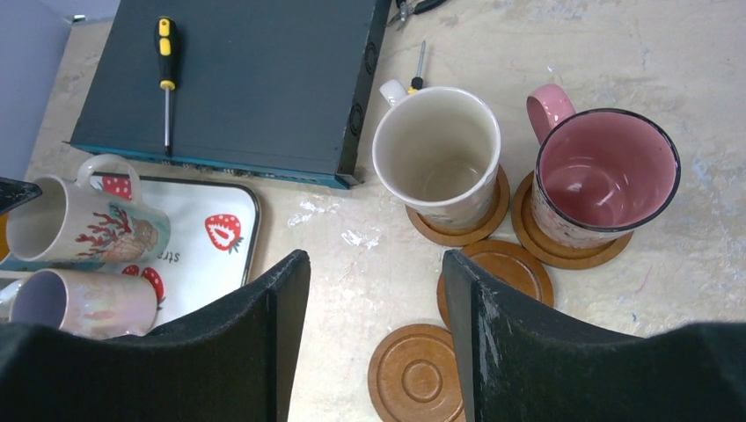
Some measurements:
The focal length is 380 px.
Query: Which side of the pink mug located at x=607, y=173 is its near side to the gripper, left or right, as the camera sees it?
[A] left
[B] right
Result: A
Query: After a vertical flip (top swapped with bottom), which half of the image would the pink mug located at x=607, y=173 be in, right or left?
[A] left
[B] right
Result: B
